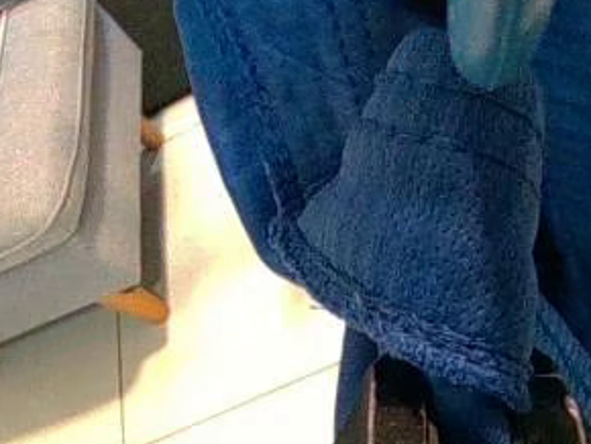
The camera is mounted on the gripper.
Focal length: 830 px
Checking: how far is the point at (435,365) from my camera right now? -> around 8.2 cm
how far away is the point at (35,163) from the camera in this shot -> around 92.1 cm
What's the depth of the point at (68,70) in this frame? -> around 101.0 cm
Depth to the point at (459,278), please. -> around 8.3 cm
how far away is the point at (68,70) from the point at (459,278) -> around 98.5 cm
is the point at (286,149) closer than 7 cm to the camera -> nope
